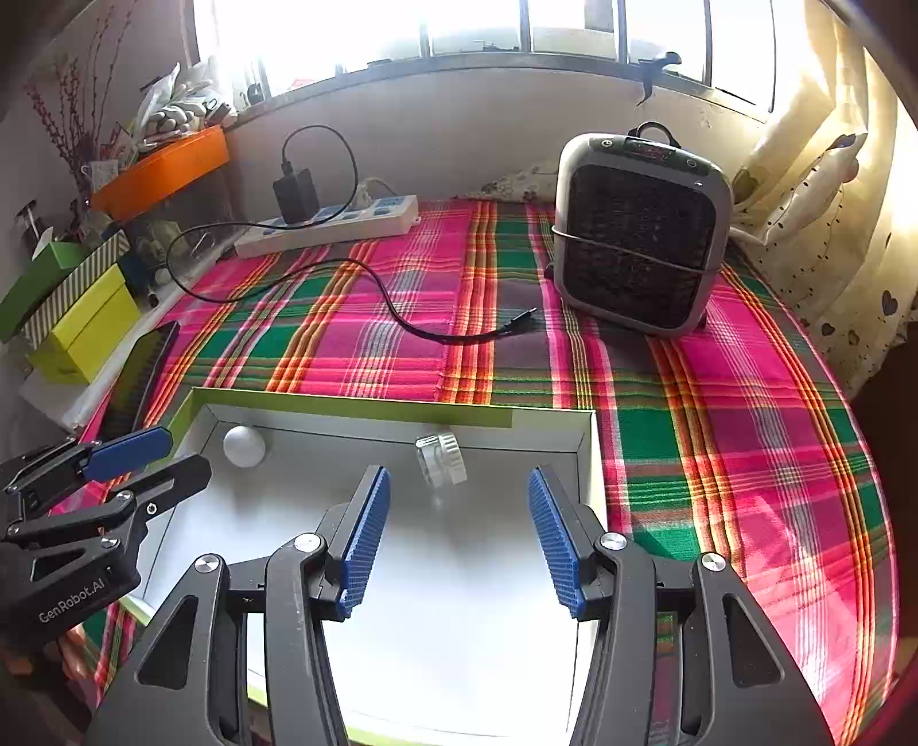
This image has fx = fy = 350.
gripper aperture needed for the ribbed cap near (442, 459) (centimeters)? 1.9
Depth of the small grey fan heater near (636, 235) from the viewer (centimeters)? 18.2
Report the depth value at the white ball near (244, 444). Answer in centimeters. 17.0
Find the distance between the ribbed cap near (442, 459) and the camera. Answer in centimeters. 15.0
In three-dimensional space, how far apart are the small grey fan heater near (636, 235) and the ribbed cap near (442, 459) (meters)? 0.173
